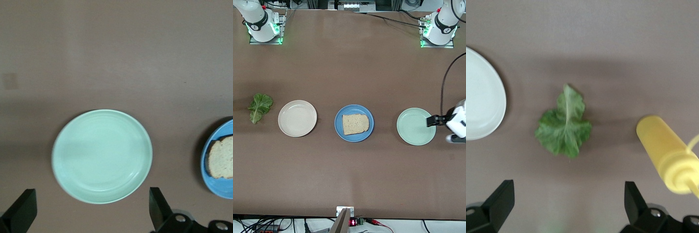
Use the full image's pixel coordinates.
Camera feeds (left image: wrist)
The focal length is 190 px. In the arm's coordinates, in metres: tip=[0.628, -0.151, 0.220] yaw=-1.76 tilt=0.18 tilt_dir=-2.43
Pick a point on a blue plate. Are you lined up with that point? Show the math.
Blue plate: pixel (232, 187)
Where the gripper would land: (85, 130)
Error right in the picture ≈ 0.346 m
Error up in the picture ≈ -0.160 m
Picture right, in the arm's axes = (cos(yaw), sin(yaw)) = (cos(-1.76), sin(-1.76)) = (-0.188, -0.982)
Picture up, in the arm's axes = (-sin(yaw), cos(yaw)) = (0.982, -0.188)
Move = error right · picture right + error up · picture up = 0.346 · (-0.188, -0.982) + (-0.160) · (0.982, -0.188) = (-0.222, -0.310) m
Target = tip + move = (0.628, -0.151) + (-0.222, -0.310) = (0.406, -0.461) m
Distance to move = √((-0.222)² + (-0.310)²) = 0.381 m
Lined up (within 0.02 m)? 0.381 ≥ 0.02, so no
